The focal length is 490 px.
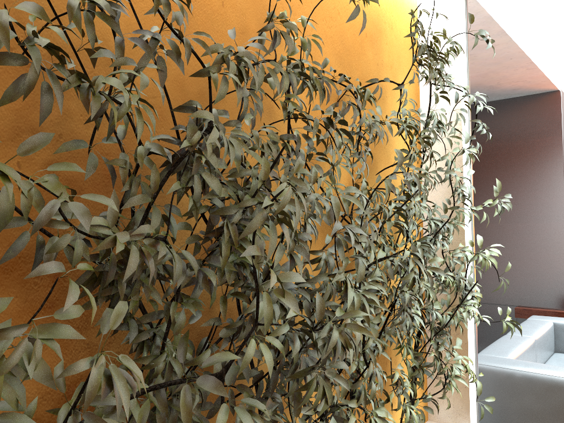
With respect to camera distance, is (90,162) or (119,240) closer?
(119,240)

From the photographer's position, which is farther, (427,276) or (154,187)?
(427,276)

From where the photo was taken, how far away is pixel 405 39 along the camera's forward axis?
2849mm

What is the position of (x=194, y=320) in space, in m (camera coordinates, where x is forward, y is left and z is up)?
(1.36, 0.24, -0.30)

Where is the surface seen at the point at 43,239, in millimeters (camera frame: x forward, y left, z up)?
(1034, 506, -60)

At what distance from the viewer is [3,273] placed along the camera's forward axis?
3.65ft

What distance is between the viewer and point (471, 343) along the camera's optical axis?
283cm

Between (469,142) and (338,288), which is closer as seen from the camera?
(338,288)

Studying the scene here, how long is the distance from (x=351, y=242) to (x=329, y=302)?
27 centimetres

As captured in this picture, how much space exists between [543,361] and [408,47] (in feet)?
9.45

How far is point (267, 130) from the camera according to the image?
53.3 inches

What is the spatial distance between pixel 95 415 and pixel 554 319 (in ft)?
15.4

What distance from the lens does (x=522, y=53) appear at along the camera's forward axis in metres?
4.14

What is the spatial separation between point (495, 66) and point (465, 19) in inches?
70.2

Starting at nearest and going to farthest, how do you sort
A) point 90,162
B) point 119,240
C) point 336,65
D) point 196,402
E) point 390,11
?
1. point 119,240
2. point 90,162
3. point 196,402
4. point 336,65
5. point 390,11

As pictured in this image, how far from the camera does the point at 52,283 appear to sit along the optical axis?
1198 millimetres

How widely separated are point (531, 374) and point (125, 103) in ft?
9.78

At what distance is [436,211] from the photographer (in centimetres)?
246

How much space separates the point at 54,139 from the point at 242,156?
1.58 ft

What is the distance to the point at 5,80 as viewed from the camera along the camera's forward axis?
113cm

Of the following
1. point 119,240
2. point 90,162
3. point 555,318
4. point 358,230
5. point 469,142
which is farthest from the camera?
point 555,318

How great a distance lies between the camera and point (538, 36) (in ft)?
14.9

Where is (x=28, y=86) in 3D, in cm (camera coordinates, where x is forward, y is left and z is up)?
(87, 45, 22)
